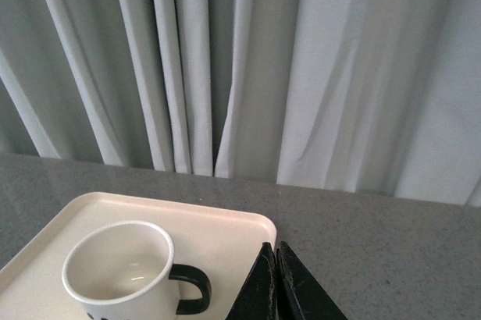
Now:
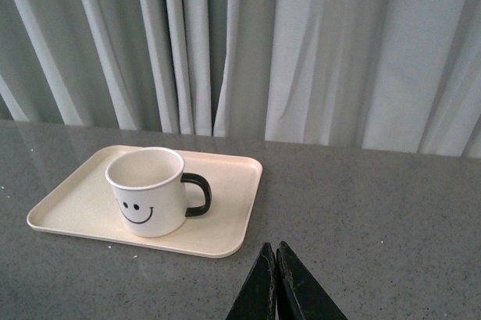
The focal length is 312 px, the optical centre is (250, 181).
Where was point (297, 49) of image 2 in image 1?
[324, 81]
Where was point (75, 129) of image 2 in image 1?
[50, 164]
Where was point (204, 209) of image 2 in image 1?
[202, 305]
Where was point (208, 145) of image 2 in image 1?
[209, 190]
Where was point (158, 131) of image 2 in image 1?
[149, 168]
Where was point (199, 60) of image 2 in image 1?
[198, 91]
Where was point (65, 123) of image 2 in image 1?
[40, 155]
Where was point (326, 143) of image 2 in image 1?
[353, 189]
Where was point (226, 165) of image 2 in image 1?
[231, 221]
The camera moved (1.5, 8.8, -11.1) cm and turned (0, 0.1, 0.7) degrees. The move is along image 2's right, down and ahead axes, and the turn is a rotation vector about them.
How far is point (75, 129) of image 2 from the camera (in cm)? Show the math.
In image 1: (50, 164)
Lens distortion: small
With the camera's turn undone = (50, 164) rotated by (0, -0.1, -0.7) degrees = (49, 166)
Disparity in y = 166 - 129 = 37 px
Pixels from centre = 166 - 181 = -15 px
Depth = (focal length · move down - pixels from centre · move ahead) / disparity = (312 · 8.8 - (-15) · (-11.1)) / 37 = (2745.6 - 166.5) / 37 = 2579.1 / 37 = 69.7 cm
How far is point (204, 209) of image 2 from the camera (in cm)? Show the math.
In image 1: (202, 305)
Lens distortion: small
With the camera's turn undone = (202, 305) rotated by (0, -0.1, -0.7) degrees = (203, 306)
Disparity in y = 306 - 209 = 97 px
Pixels from centre = 306 - 181 = 125 px
Depth = (focal length · move down - pixels from centre · move ahead) / disparity = (312 · 8.8 - 125 · (-11.1)) / 97 = (2745.6 - (-1387.5)) / 97 = 4133.1 / 97 = 42.6 cm
